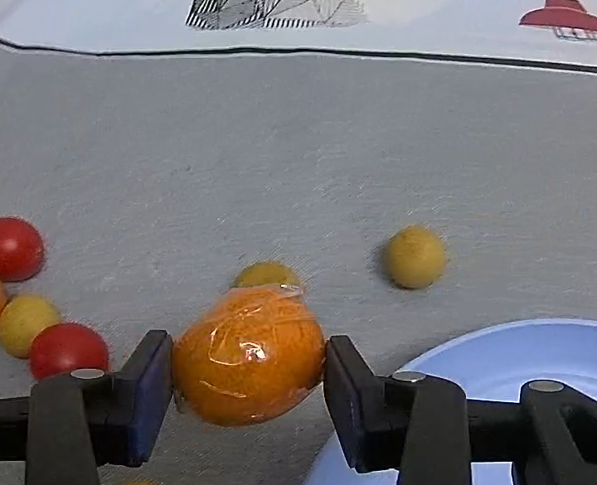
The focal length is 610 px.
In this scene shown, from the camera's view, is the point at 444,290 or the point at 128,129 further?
the point at 128,129

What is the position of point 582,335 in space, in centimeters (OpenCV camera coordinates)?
(11.2, 3.8, 22.6)

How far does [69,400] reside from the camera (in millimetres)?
89

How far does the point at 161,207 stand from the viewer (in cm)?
30.4

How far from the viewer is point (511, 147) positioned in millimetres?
327

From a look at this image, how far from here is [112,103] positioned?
0.354 m

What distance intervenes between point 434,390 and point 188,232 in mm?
211

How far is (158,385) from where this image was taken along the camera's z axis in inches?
4.75

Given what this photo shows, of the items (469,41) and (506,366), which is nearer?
(506,366)

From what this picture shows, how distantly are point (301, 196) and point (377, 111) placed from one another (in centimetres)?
7.8

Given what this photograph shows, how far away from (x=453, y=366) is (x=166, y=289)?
13.0 centimetres

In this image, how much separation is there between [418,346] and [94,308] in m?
0.141

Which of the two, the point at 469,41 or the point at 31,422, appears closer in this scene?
the point at 31,422

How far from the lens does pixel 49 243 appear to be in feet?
0.944

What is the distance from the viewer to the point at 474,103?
1.146ft

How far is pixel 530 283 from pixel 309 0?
26.5 cm

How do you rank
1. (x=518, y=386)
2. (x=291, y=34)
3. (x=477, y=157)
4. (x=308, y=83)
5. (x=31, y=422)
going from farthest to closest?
(x=291, y=34)
(x=308, y=83)
(x=477, y=157)
(x=518, y=386)
(x=31, y=422)

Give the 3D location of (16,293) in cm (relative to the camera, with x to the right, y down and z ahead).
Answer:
(-13.0, 2.5, 26.8)

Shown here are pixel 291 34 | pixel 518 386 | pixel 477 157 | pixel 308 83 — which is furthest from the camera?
pixel 291 34

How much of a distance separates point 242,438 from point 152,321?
6.8 cm

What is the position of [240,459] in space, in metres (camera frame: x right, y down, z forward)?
(-0.021, 0.081, 0.222)

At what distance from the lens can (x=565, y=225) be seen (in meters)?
0.292

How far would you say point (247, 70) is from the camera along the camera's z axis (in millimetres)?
372
